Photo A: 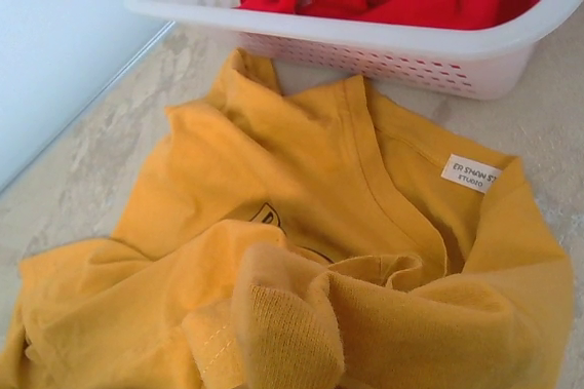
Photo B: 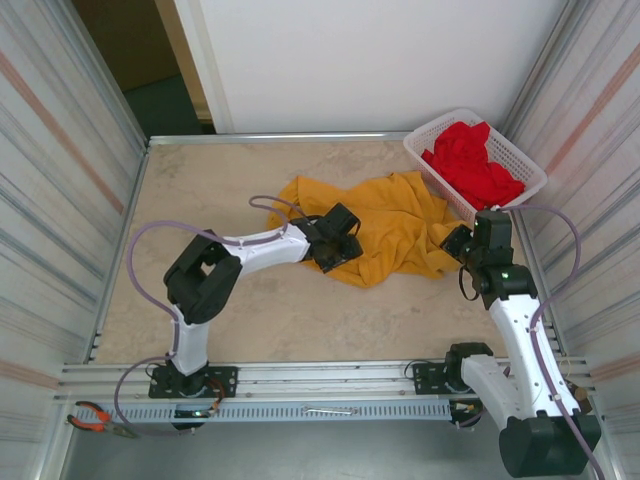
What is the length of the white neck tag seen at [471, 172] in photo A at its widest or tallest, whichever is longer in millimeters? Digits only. 31
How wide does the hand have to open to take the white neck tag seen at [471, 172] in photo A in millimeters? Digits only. 17
